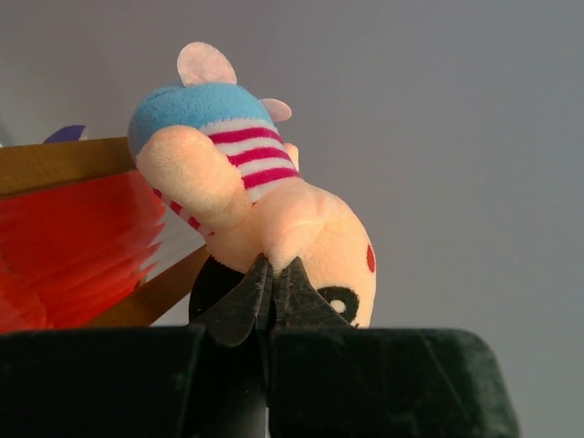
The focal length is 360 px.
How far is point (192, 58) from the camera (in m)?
0.163
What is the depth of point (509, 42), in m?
0.279
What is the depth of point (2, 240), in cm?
17.1
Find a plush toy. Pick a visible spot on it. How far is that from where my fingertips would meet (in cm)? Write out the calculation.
Where the fingertips would meet: pixel (280, 263), depth: about 14.9 cm
Plush toy: pixel (210, 151), depth: about 14.1 cm
Forward = object depth - fingertip depth = 14.1 - 14.9 = -0.8 cm
Right of the fingertips: about -2.7 cm
Down from the fingertips: about -4.5 cm
Distance = sqrt(forward^2 + right^2 + down^2) = sqrt((-0.8)^2 + (-2.7)^2 + (-4.5)^2) = 5.3 cm
